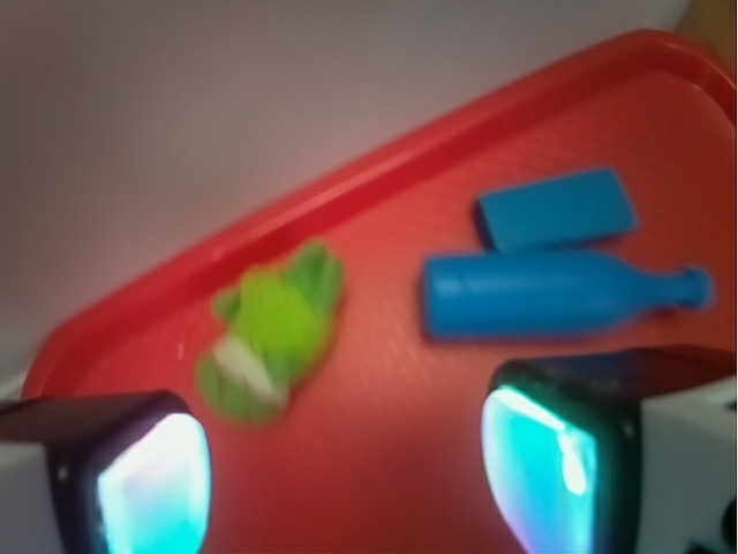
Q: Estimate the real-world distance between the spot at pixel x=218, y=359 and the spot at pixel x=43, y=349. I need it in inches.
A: About 4.0 inches
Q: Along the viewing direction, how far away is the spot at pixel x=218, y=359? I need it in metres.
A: About 0.140 metres
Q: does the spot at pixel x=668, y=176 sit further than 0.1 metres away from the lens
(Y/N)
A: Y
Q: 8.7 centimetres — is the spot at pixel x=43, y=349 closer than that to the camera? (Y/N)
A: N
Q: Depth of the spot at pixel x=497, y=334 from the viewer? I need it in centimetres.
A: About 14.3 centimetres
